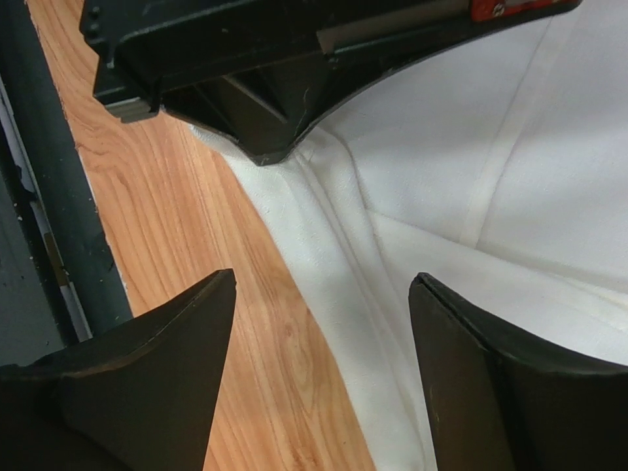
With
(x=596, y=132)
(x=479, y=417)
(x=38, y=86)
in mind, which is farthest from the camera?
(x=38, y=86)

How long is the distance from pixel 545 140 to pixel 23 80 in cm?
25.4

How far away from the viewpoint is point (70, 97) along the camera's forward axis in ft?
0.661

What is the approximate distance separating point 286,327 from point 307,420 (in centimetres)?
4.9

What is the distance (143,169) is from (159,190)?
0.012 m

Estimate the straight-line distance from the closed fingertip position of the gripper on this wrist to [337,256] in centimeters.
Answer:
5.1

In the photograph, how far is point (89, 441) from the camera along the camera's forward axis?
61 mm

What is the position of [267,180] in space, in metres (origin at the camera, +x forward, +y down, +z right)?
(0.198, -0.026, -0.022)

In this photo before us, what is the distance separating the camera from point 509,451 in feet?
0.224

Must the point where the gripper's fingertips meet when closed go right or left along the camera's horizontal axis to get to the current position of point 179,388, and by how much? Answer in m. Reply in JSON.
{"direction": "left", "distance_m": 0.032}

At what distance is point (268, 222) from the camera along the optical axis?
20.0 cm

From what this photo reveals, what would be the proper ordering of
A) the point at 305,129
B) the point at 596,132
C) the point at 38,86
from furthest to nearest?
the point at 38,86 > the point at 596,132 > the point at 305,129

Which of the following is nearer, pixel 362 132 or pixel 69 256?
pixel 362 132

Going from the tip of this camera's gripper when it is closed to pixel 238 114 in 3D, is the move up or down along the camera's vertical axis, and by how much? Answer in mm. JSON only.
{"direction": "up", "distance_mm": 58}

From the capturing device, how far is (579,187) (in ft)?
0.606

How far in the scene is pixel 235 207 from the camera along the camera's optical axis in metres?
0.201

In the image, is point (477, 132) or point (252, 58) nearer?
point (252, 58)

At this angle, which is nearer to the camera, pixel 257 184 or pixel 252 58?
pixel 252 58

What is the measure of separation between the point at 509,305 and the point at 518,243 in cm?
2.9

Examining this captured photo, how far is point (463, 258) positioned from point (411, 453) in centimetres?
10.1

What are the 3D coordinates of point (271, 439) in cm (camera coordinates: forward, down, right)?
(21.4, 10.4, -2.2)

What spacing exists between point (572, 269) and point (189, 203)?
18.1 centimetres

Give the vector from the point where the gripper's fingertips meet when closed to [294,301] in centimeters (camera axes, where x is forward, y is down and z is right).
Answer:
(5.4, 1.5, -1.1)

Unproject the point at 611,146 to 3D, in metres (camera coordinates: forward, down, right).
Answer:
(0.181, -0.039, 0.131)

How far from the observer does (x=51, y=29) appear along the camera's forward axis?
0.198m

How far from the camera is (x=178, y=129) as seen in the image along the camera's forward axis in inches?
7.82

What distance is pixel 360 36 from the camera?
0.275ft
